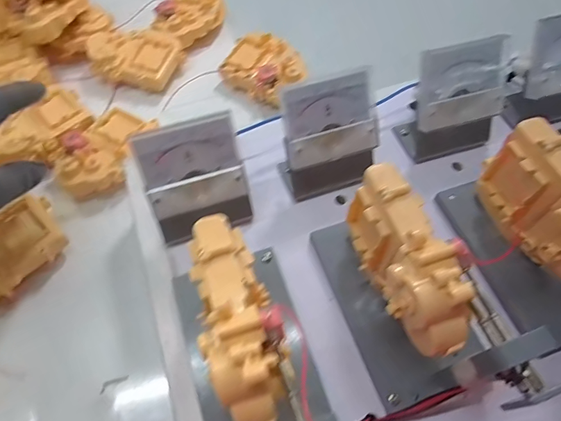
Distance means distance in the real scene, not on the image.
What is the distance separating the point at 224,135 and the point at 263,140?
8.8cm

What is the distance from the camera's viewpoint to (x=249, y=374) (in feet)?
0.55

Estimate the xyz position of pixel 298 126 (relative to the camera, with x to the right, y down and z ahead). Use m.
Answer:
(0.012, -0.056, 0.271)

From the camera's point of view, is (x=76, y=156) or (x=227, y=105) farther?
(x=227, y=105)

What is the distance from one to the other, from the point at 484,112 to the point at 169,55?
32.6 centimetres

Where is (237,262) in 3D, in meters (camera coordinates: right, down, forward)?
(-0.021, 0.026, 0.200)

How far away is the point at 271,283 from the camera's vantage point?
0.27m

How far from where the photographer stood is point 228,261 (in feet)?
0.65

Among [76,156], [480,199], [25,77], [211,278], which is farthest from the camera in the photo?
[25,77]

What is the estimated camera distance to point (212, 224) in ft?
0.68

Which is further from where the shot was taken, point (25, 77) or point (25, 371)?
point (25, 77)

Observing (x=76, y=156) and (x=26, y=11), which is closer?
(x=76, y=156)

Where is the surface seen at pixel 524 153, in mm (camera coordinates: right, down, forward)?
(144, -34, 242)

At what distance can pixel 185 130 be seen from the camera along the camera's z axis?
247 millimetres

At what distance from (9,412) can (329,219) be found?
270 mm

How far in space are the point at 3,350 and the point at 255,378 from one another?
25.4cm

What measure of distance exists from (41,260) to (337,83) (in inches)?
10.72

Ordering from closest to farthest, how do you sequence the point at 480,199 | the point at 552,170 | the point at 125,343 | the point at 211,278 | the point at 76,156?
the point at 211,278 → the point at 552,170 → the point at 480,199 → the point at 125,343 → the point at 76,156

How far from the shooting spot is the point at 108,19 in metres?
0.47

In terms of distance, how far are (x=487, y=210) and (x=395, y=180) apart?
0.10 meters

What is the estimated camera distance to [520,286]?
0.865ft

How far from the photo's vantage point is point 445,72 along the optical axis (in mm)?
285

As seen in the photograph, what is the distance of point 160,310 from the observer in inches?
10.29
